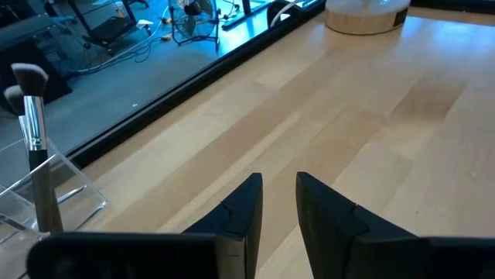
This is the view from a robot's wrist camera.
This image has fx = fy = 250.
What forward advance puts the fingertips level with the thin brush handle seen at 49,217? Tell me briefly.

9.1 cm in the pointing direction.

left or right to line up w/ the thin brush handle seen at 49,217? Tell me briefly.

Left for the thin brush handle seen at 49,217.

